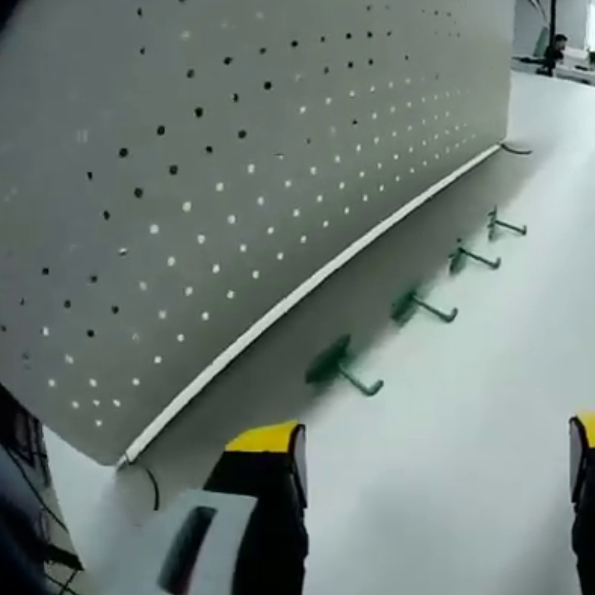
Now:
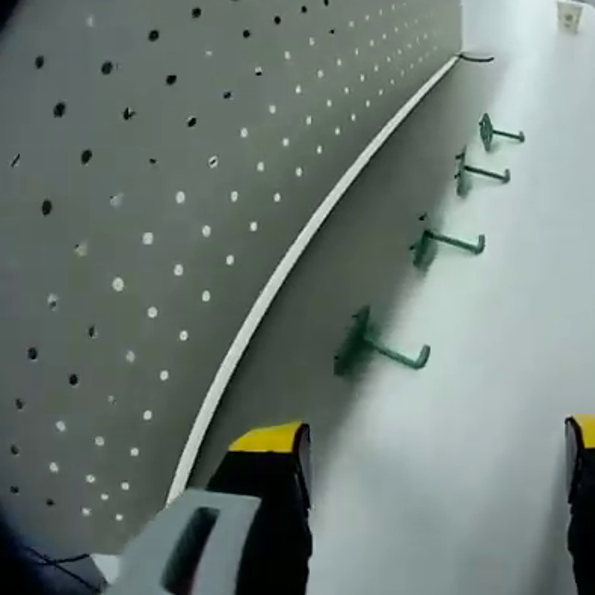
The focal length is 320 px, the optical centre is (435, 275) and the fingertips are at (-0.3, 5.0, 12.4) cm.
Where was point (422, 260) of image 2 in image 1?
[400, 317]
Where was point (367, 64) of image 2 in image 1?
[403, 145]
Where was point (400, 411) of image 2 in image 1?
[345, 425]
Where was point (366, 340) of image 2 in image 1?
[337, 364]
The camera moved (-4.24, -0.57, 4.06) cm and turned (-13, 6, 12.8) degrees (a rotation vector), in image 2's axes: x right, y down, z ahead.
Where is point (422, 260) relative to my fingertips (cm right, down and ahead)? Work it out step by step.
Same point in image 1: (400, 317)
Lens distortion: small
With the camera's turn undone = (400, 317) rotated by (13, -6, -12.8) degrees = (368, 255)
Shift in x = 368 - 422 = -54 px
Pixels from centre = 368 - 435 = -67 px
Depth = (focal length * move right - pixels from centre * move ahead) / shift = (320 * (-4.24) - (-67) * 4.06) / (-54) = (-1356.8 - (-272.02)) / (-54) = -1084.78 / (-54) = 20.1 cm
Right of the camera = (x - centre x) * depth / focal length = (422 - 435) * 20.1 / 320 = -0.8 cm
Down from the camera = (y - centre y) * depth / focal length = (260 - 275) * 20.1 / 320 = -0.9 cm
Offset = (right, down, depth) - fingertips = (-0.8, -0.9, 20.1) - (-0.3, 5.0, 12.4) = (-0.5, -5.9, 7.7) cm
Would closing now pinch that exact spot? no
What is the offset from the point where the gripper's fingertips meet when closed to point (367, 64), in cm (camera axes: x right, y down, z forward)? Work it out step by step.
Same point in image 1: (403, 145)
Lens distortion: too large to triangulate
Estimated depth: about 22.7 cm
Right of the camera: about -5.8 cm
Down from the camera: about -18.2 cm
Offset = (right, down, depth) - fingertips = (-5.8, -18.2, 22.7) - (-0.3, 5.0, 12.4) = (-5.5, -23.2, 10.3) cm
Would closing now pinch that exact spot? no
